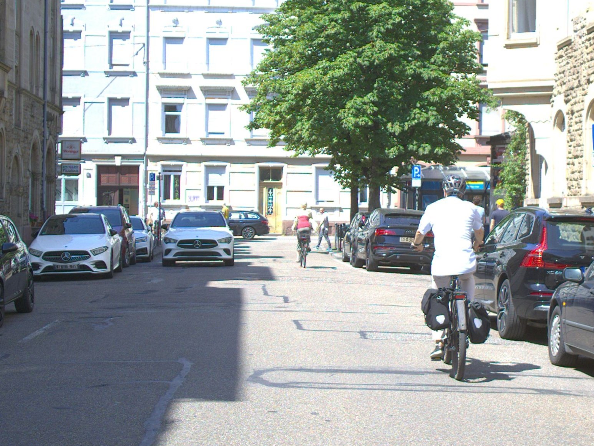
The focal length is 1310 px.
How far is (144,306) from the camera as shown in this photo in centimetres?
2019

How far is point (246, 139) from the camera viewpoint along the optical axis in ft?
235

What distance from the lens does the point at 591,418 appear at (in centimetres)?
989

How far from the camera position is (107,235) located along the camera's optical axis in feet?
93.8

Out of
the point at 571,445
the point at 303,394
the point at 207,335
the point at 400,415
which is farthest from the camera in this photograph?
the point at 207,335

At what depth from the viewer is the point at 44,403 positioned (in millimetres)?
10053

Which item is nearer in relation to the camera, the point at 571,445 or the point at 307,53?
the point at 571,445

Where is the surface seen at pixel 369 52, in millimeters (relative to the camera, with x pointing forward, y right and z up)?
(42884, 2356, 5519)

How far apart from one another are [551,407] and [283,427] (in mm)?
2456

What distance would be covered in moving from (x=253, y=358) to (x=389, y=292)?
11192mm

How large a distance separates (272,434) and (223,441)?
0.47 metres

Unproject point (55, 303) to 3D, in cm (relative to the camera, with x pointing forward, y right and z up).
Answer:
(2122, -390, -128)

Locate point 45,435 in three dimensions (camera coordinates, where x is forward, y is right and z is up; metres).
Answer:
(8.66, -1.66, -1.39)

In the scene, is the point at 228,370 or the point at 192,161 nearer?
the point at 228,370

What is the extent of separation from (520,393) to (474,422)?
5.77ft

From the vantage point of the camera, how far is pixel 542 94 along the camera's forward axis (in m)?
32.2

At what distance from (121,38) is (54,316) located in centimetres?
5420

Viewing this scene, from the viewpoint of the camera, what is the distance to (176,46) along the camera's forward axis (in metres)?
71.5

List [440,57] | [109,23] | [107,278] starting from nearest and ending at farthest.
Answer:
[107,278] → [440,57] → [109,23]

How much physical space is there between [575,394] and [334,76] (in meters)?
31.3

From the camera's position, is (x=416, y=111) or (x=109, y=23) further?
(x=109, y=23)

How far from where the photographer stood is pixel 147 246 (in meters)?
37.7

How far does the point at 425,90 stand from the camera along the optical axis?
42961 mm
